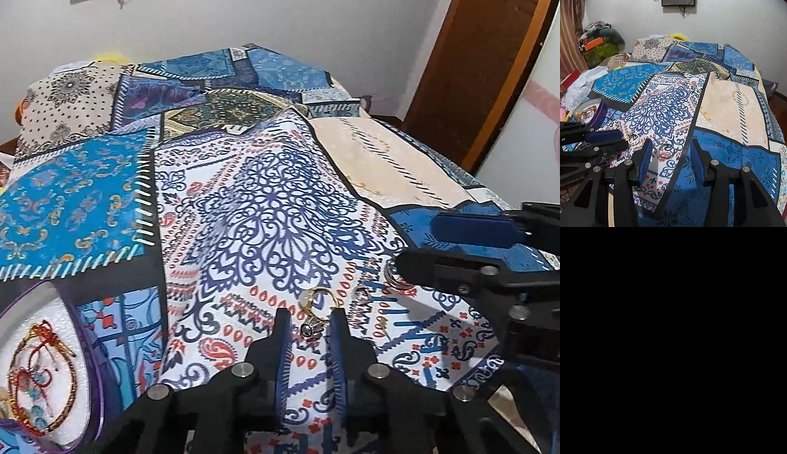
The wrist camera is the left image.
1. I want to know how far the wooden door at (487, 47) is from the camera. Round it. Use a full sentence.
The camera is separated from the wooden door at (487, 47) by 44 inches.
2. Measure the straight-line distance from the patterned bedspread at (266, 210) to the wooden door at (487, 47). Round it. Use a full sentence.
The Euclidean distance from the patterned bedspread at (266, 210) to the wooden door at (487, 47) measures 78 inches.
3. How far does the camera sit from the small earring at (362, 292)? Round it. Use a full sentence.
The range from the camera to the small earring at (362, 292) is 5 inches.
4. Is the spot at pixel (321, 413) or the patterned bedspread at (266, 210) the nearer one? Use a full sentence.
Of the spot at pixel (321, 413) and the patterned bedspread at (266, 210), the one in front from the camera's view is the spot at pixel (321, 413).
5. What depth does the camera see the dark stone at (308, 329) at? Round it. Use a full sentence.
Relative to the camera, the dark stone at (308, 329) sits at a depth of 5 inches.
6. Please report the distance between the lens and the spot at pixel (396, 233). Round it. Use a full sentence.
Seen from the camera, the spot at pixel (396, 233) lies at a depth of 7 inches.
